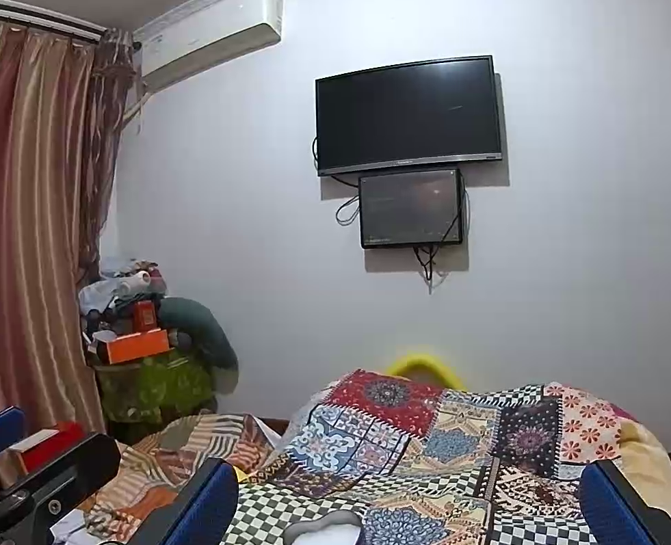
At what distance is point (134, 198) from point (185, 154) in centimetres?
43.7

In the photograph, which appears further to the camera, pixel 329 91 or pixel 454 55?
pixel 329 91

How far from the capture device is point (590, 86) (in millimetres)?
1332

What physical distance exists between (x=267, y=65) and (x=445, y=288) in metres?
1.344

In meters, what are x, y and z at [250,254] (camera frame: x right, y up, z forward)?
(-0.390, 0.089, 1.925)

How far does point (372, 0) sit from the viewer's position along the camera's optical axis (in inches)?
65.07

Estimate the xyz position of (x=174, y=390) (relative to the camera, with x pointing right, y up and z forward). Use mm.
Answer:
(-725, -485, 1728)

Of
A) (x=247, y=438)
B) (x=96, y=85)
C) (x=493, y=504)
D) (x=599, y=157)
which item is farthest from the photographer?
(x=96, y=85)

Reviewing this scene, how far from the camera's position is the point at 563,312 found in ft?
4.679

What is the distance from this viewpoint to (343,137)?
1656mm

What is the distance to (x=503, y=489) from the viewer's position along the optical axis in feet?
1.781

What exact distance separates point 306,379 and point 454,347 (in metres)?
0.680

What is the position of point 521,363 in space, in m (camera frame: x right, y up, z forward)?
(0.719, -0.341, 1.501)

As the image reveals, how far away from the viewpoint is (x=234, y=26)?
69.72 inches

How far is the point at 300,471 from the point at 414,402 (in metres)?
0.352

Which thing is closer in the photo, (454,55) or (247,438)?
(247,438)

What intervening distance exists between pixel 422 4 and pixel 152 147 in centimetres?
154.7

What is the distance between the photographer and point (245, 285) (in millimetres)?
1943

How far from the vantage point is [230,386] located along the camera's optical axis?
202.4 centimetres

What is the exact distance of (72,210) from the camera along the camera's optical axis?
191.3 centimetres

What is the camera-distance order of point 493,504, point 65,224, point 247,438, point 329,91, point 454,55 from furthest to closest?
point 65,224
point 329,91
point 454,55
point 247,438
point 493,504

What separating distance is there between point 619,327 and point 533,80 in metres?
1.033

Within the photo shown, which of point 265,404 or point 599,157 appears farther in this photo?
point 265,404
